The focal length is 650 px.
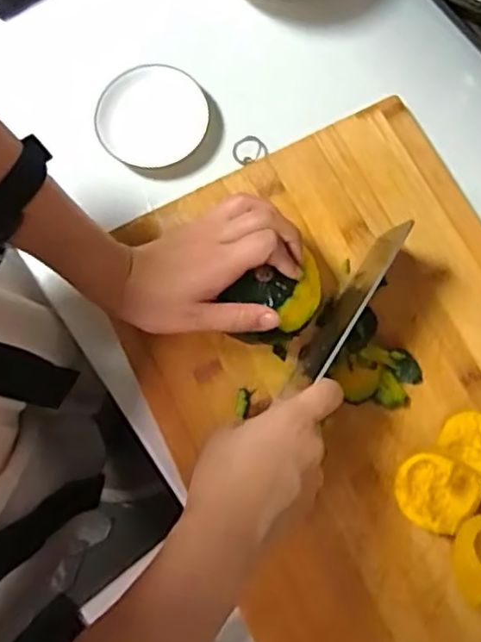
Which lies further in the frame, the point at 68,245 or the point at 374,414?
the point at 374,414

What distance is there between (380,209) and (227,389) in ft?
0.636

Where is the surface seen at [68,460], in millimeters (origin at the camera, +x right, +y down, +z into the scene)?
(-155, 121, 639)

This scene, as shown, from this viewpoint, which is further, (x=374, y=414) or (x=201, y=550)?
(x=374, y=414)

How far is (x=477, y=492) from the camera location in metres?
0.486

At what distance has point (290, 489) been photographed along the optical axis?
0.393 meters

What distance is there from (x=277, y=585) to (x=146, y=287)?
0.753ft

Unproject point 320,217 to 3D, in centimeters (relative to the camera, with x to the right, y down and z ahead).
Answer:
(6.8, -8.8, 53.7)

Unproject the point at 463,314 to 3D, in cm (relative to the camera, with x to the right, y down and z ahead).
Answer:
(18.0, -0.7, 52.3)

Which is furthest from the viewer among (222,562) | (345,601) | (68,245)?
(345,601)

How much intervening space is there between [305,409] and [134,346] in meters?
0.178

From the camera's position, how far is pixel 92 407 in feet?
2.212

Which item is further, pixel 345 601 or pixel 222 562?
pixel 345 601

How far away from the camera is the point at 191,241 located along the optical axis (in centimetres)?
45.0

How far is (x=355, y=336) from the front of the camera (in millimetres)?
504

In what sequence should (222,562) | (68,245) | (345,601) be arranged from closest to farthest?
(222,562) < (68,245) < (345,601)

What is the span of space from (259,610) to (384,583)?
0.294 ft

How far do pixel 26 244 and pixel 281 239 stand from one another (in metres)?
0.170

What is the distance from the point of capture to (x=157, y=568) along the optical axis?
360 millimetres

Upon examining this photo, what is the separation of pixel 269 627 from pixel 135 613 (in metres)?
0.181

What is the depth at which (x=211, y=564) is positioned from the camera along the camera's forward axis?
36.4 centimetres

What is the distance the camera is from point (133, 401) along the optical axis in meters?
0.536

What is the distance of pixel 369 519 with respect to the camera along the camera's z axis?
0.504 meters
